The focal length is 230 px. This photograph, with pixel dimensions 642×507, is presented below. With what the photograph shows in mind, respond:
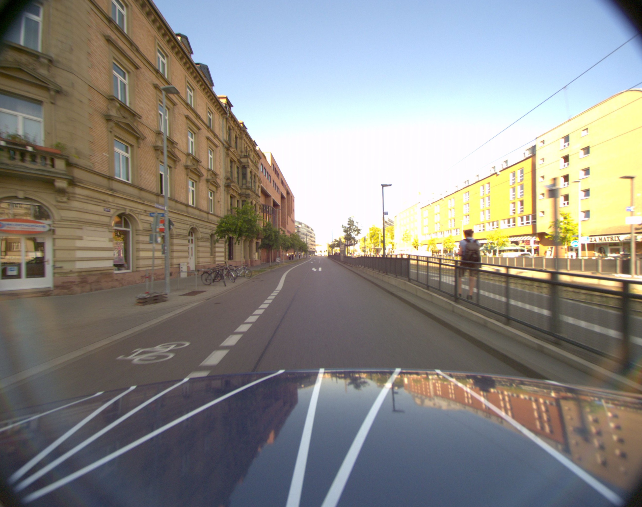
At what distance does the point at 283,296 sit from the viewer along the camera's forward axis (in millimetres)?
9250

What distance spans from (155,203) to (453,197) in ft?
216

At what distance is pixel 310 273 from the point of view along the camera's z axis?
64.5 feet

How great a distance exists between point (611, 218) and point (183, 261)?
4532 cm

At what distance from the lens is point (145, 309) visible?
23.9 feet

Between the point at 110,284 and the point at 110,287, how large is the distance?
0.47 ft

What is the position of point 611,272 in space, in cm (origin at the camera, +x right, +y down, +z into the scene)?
(1417, 81, 1105)

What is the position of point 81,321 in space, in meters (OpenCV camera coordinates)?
(-6.50, 1.77, 6.10)

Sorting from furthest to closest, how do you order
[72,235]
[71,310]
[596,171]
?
[596,171], [72,235], [71,310]

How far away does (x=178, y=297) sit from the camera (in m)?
9.42

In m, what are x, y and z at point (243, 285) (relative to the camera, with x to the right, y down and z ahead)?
(-4.72, 1.76, 13.57)

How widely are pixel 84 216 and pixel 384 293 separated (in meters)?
12.8

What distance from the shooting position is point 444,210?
64578 millimetres

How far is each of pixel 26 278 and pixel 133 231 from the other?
4371 mm

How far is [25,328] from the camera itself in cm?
549

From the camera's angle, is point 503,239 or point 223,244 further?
point 503,239

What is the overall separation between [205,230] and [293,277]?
29.1ft

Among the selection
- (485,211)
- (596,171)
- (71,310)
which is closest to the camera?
(71,310)

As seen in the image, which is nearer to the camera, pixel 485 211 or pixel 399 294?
pixel 399 294

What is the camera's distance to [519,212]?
39.7 metres

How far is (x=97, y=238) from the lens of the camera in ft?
33.0

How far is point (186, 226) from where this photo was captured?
1651 cm

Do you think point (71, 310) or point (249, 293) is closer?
point (71, 310)
